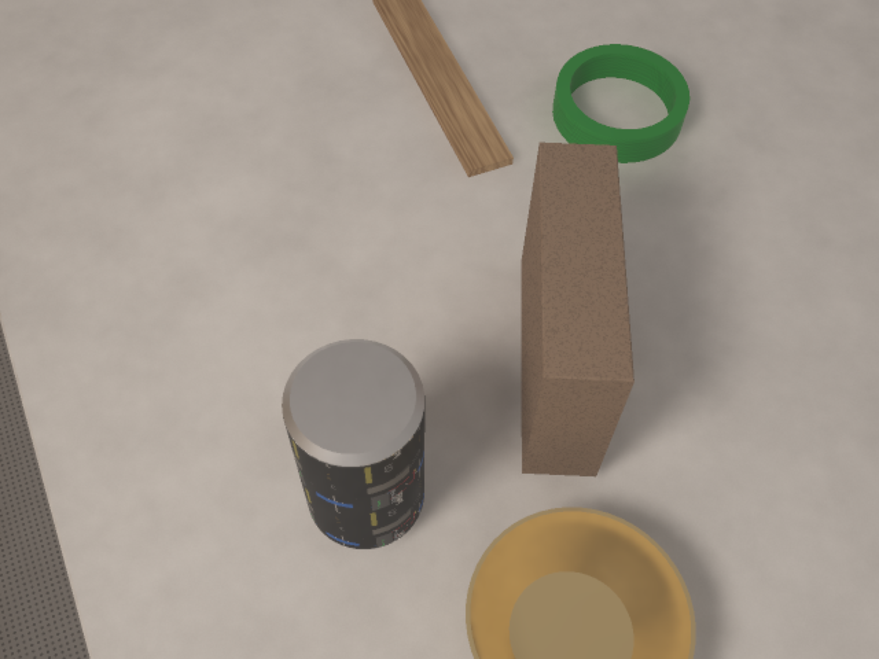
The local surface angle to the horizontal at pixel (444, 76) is 0 degrees.
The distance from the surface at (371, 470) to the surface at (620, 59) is 16.4 in.
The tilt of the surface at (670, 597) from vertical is 29 degrees.
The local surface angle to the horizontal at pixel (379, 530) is 90 degrees.
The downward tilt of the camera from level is 58 degrees.
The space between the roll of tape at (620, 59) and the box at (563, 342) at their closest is 3.7 in.
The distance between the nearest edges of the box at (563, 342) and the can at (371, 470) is 2.2 in.
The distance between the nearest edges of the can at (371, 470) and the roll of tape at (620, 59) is 10.4 in.
